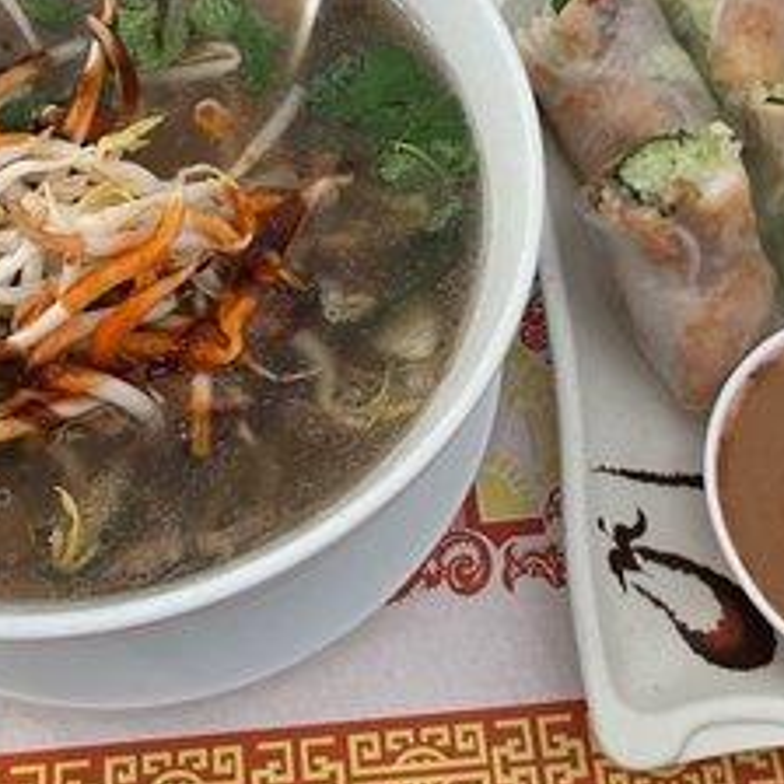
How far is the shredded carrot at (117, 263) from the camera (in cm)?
32.3
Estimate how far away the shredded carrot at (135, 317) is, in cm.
32.4
